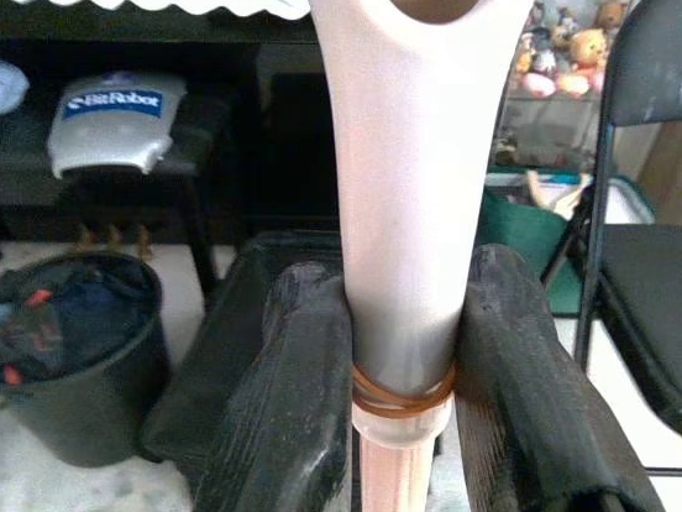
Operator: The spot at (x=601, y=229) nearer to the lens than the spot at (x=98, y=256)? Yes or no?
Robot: Yes.
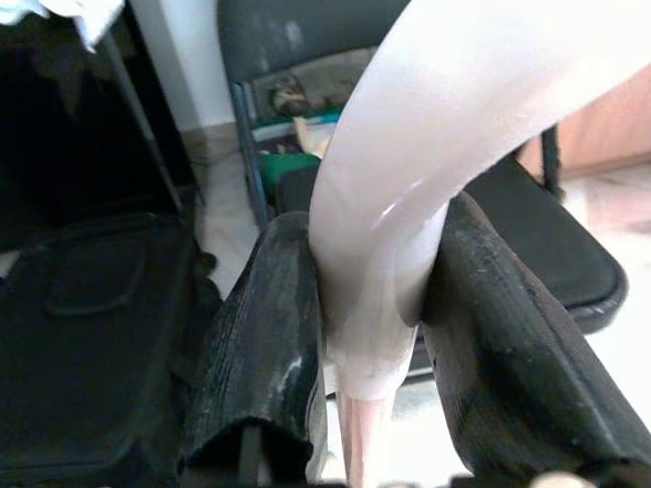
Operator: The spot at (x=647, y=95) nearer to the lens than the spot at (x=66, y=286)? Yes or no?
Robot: No.
